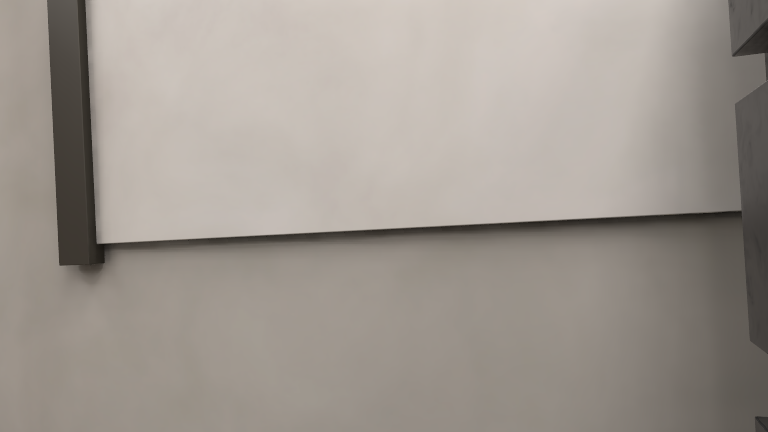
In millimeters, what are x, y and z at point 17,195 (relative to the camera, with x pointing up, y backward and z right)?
(45, -1267, -807)

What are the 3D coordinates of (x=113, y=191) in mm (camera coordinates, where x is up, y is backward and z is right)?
(49, -1156, -544)

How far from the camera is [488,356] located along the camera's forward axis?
93.5cm

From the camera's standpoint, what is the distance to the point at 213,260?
1104mm

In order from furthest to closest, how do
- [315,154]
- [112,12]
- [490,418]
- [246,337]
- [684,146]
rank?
[112,12] > [246,337] > [315,154] > [490,418] > [684,146]

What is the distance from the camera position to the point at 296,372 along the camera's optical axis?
1.047 m

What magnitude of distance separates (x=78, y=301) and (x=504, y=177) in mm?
920

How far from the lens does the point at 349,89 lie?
3.248 feet

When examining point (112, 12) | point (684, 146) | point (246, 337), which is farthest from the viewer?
point (112, 12)

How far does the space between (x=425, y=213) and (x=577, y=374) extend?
1.131ft

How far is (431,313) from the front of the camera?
38.00 inches

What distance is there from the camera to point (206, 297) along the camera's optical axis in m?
1.109

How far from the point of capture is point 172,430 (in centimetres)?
113.6

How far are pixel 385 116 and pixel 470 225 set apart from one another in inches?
9.12

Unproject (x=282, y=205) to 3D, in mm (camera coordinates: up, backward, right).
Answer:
(19, -1033, -182)

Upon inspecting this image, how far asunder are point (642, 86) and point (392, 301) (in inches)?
20.32

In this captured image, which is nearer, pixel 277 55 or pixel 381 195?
pixel 381 195

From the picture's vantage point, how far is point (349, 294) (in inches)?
39.88

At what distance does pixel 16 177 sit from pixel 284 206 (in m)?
0.678

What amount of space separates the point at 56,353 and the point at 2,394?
0.190m

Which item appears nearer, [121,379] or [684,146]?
[684,146]

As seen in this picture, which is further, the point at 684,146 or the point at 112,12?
the point at 112,12

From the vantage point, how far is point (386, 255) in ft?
3.250
